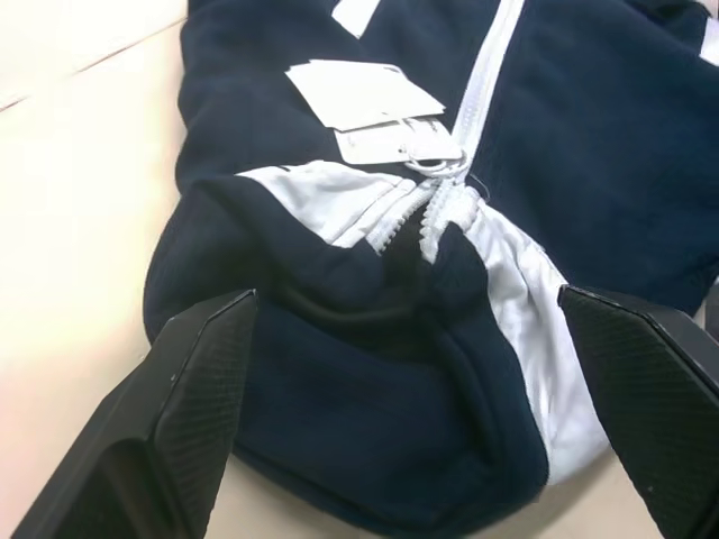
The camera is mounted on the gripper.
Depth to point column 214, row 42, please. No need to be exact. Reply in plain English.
Point column 214, row 42 sits 0.20 meters from the camera.

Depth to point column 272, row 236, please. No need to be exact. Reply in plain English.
Point column 272, row 236 sits 0.13 meters from the camera.

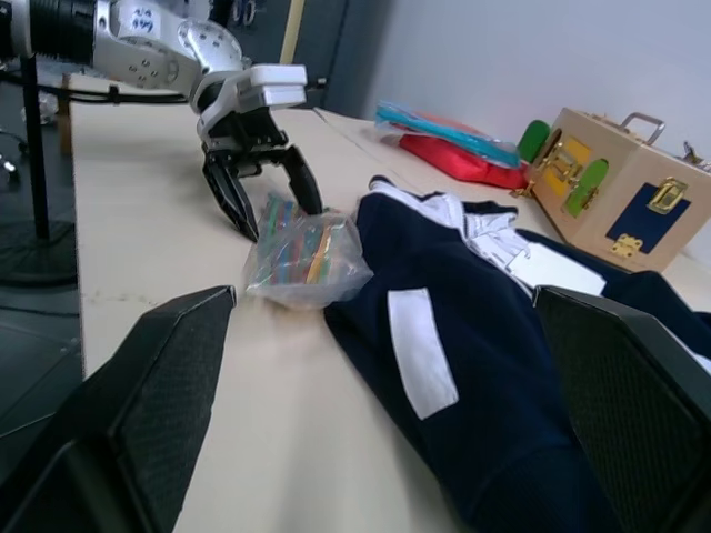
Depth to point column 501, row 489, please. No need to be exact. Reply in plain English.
Point column 501, row 489 sits 0.16 meters from the camera.

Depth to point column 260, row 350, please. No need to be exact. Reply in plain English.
Point column 260, row 350 sits 0.24 meters from the camera.

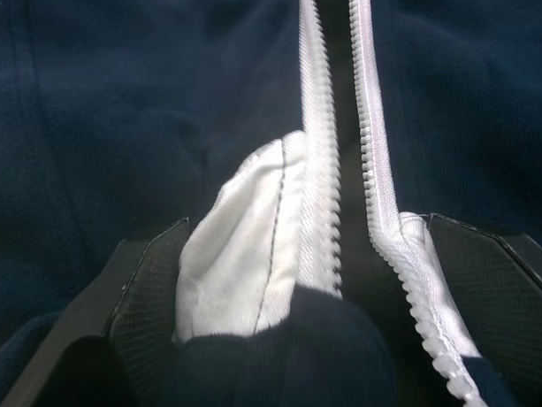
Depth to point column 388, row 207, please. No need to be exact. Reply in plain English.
Point column 388, row 207 sits 0.10 meters from the camera.

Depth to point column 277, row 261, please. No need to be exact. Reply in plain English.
Point column 277, row 261 sits 0.08 meters from the camera.

